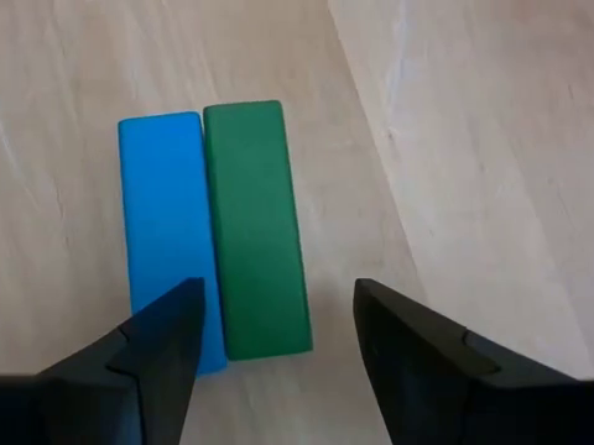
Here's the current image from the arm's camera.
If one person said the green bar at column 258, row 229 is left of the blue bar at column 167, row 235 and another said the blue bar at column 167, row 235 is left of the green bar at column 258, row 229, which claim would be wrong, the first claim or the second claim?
the first claim
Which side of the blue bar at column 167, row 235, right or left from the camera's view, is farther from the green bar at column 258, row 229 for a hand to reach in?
left
